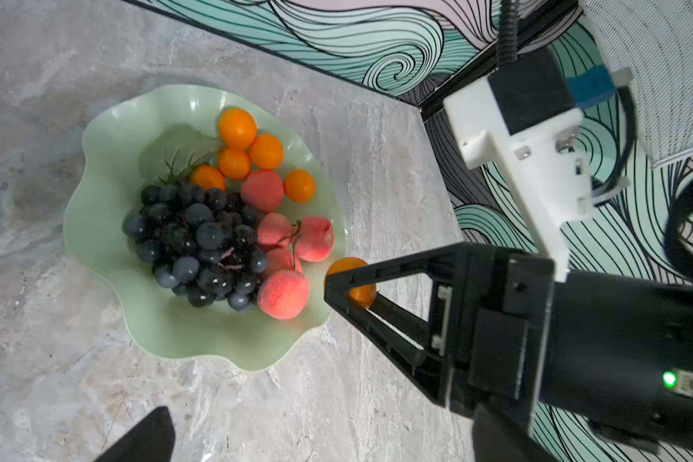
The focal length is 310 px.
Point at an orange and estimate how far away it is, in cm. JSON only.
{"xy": [236, 125], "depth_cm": 27.5}
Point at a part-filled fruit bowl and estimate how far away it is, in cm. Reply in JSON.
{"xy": [205, 223], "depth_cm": 22.2}
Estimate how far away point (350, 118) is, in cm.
51.1
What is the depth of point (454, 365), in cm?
12.2
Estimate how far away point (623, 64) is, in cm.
44.0
